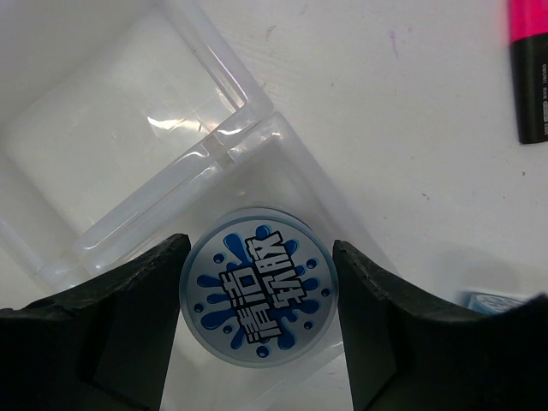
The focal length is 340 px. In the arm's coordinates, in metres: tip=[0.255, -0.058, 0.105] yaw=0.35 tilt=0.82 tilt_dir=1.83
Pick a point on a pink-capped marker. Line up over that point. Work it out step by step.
Pink-capped marker: pixel (532, 98)
Going straight down, the gripper lands at: (260, 246)
Offset right in the image ≈ 0.192 m
Offset up in the image ≈ 0.089 m
Image right, in the arm's axes = (cos(yaw), sin(yaw)) = (cos(0.35), sin(0.35)) = (0.939, 0.343)
Image up, in the arm's axes = (-sin(yaw), cos(yaw)) = (-0.343, 0.939)
Move = offset right × image right + offset up × image up = 0.192 × (0.939, 0.343) + 0.089 × (-0.343, 0.939) = (0.150, 0.149) m
Goal = tip + move = (0.255, -0.058) + (0.150, 0.149) = (0.405, 0.091) m
Distance to move = √(0.150² + 0.149²) = 0.211 m
Lined up before the move (within 0.02 m)? 0.211 ≥ 0.02, so no
